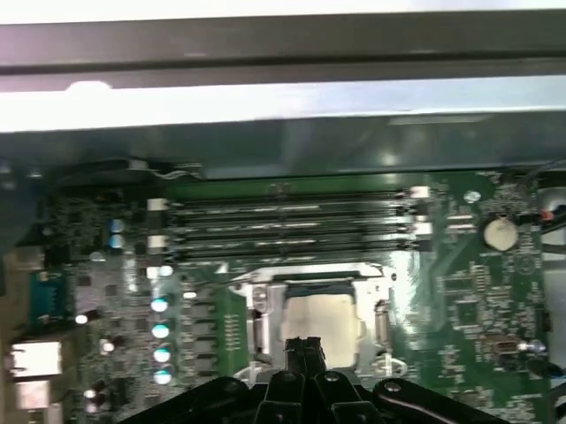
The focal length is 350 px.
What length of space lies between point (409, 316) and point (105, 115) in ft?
0.665

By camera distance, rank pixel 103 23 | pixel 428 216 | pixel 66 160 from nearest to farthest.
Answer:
pixel 103 23 → pixel 66 160 → pixel 428 216

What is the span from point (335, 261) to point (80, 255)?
0.152 metres

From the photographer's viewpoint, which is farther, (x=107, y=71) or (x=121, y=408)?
(x=121, y=408)

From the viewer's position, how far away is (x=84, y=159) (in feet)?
0.473

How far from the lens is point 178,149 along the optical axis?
14.5cm

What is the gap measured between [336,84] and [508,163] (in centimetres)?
19.4

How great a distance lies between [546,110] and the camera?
0.065m

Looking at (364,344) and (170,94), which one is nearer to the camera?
(170,94)

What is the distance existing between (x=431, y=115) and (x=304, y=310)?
15.7 centimetres

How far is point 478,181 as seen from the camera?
0.710ft

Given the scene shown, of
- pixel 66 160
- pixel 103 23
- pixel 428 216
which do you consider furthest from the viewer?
pixel 428 216

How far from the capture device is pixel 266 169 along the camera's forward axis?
0.193 meters

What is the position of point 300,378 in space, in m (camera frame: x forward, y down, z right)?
(0.110, 0.051, 0.006)

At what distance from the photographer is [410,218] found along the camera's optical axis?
0.204 meters

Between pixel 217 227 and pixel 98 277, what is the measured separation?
0.250 feet

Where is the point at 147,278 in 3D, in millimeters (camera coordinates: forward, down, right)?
(207, 37, -79)

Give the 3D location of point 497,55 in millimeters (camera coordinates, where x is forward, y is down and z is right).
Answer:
(63, -29, 40)

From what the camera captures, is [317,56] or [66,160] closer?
[317,56]

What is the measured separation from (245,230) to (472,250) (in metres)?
0.140

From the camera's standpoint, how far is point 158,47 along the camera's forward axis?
2.38 inches

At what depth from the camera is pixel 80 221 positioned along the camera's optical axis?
20.7cm

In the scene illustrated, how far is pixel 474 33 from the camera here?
0.205ft
